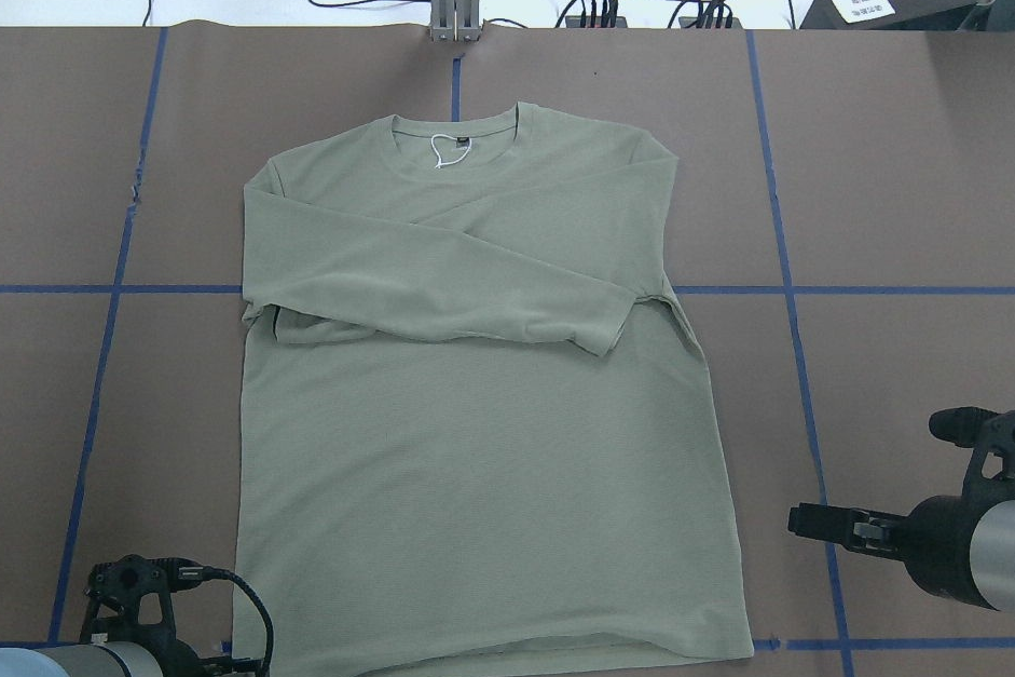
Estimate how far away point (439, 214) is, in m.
0.928
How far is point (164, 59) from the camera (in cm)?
101.4
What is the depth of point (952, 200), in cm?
95.1
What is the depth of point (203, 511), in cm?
80.0
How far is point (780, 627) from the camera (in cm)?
76.6
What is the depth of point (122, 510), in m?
0.799
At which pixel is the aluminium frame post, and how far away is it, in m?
(454, 15), 0.990 m
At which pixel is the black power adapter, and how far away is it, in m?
(827, 10), 1.115 m
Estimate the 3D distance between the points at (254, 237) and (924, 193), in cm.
83.7
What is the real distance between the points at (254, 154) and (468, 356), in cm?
39.3
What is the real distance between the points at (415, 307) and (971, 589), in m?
0.588
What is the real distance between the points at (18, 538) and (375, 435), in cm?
38.5
